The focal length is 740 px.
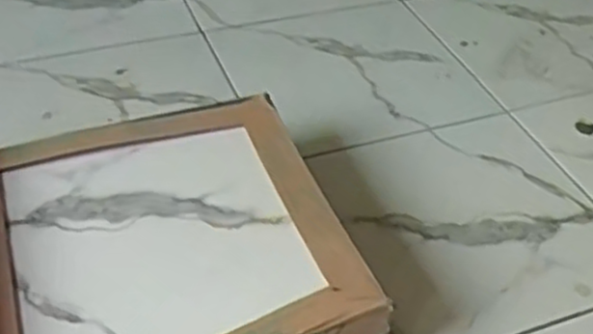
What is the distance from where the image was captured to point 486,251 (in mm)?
961

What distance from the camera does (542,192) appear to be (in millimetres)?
1054

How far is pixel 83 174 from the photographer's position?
0.923 m

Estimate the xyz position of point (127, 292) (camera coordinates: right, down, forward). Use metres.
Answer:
(-0.174, 0.131, 0.779)

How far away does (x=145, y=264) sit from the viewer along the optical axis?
0.802 m

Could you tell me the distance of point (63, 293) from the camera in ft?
2.544

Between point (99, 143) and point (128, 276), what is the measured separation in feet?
0.771

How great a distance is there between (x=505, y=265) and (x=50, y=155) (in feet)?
1.929

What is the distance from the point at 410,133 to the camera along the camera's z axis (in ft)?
3.806

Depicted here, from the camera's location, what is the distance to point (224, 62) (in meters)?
1.263

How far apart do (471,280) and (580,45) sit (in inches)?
25.55

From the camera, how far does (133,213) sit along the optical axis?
2.819 feet

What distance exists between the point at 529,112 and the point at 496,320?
0.464 meters

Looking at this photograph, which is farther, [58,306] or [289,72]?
[289,72]

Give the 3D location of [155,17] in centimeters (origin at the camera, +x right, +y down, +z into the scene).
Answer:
(-24.6, -26.1, 137.2)

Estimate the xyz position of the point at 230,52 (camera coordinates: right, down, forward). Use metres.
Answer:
(-0.110, -0.194, 1.309)

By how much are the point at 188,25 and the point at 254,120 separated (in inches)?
18.15

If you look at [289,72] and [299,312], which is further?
[289,72]

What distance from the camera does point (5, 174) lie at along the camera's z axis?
2.990ft

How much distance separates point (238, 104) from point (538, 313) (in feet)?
1.586
